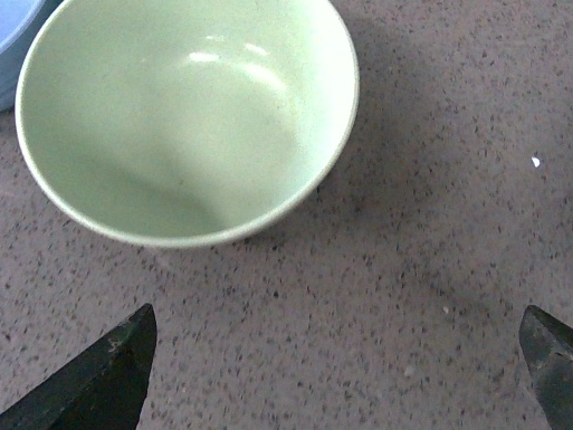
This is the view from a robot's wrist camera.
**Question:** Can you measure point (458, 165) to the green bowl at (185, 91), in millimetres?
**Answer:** The straight-line distance between point (458, 165) and the green bowl at (185, 91) is 143 millimetres.

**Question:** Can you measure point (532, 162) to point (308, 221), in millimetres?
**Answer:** The straight-line distance between point (532, 162) and point (308, 221) is 114 millimetres.

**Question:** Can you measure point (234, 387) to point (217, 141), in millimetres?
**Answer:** The straight-line distance between point (234, 387) and point (217, 141) is 117 millimetres.

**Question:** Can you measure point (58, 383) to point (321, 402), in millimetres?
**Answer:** The straight-line distance between point (58, 383) and point (321, 402) is 135 millimetres.

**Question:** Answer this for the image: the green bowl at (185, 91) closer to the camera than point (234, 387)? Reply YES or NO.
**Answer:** NO

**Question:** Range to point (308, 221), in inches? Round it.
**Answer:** From where the picture was taken, point (308, 221) is about 8 inches away.

